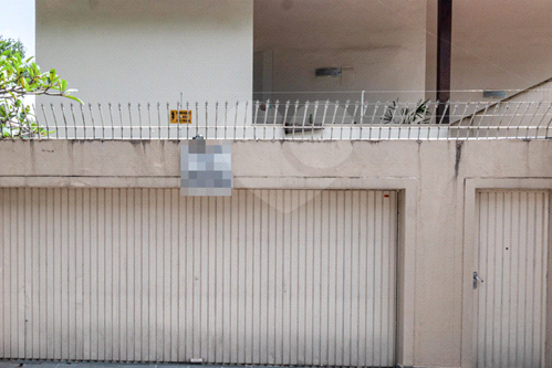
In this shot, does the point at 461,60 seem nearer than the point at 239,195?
No

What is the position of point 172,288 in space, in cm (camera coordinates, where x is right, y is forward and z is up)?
(-120, 634, -121)

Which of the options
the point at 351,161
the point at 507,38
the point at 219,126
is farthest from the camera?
the point at 507,38

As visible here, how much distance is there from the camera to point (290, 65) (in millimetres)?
11320

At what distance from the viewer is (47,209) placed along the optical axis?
6341mm

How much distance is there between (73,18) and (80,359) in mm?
5129

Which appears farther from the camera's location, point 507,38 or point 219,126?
point 507,38

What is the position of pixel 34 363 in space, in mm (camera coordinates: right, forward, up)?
(-2712, 6246, -2009)

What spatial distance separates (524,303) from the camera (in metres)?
6.21

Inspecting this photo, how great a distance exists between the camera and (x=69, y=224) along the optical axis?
6337mm

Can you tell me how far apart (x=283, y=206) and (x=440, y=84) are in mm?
3452

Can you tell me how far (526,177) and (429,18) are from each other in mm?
5310

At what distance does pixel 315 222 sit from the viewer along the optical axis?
20.7 feet

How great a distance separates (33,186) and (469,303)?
5113mm

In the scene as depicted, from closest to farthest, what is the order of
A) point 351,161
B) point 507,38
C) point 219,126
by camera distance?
point 351,161 < point 219,126 < point 507,38

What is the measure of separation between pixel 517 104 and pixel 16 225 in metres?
6.61

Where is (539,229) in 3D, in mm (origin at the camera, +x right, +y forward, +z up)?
(3039, 6174, -515)

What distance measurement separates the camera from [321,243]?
6.31 metres

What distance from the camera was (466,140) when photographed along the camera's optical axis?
6.01 metres

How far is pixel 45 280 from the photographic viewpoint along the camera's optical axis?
635 centimetres

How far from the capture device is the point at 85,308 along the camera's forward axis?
635 centimetres

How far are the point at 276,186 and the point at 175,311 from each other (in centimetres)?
187
